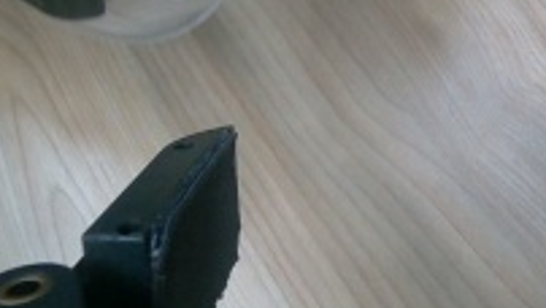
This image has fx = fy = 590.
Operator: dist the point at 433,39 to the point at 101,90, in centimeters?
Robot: Close to 14.0 cm.
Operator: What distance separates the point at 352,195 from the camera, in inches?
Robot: That's 8.5 in.
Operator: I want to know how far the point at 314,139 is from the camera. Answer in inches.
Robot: Around 9.0 in.
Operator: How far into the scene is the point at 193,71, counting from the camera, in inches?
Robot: Around 9.9 in.
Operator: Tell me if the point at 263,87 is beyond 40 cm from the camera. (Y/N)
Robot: N
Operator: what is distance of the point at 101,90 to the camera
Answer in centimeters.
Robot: About 25.7 cm.
